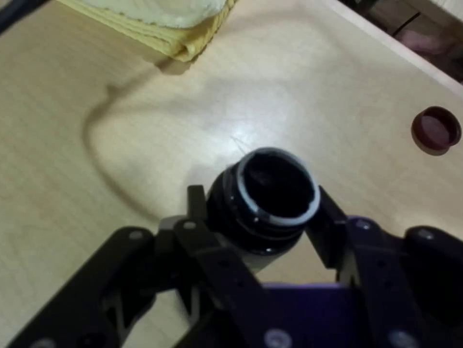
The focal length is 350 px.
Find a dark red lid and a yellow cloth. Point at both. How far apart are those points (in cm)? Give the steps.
Dark red lid: pixel (435, 126), depth ≈ 33.3 cm
Yellow cloth: pixel (181, 42), depth ≈ 28.9 cm
Gap across the image ≈ 24.6 cm
Depth gap = 33.3 − 28.9 = 4.4 cm
Distance = √(gap across the image² + depth gap²) = √(24.6² + 4.4²) = 25.0 cm
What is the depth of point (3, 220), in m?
0.25
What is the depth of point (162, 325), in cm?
24.5
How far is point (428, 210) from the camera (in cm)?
30.7
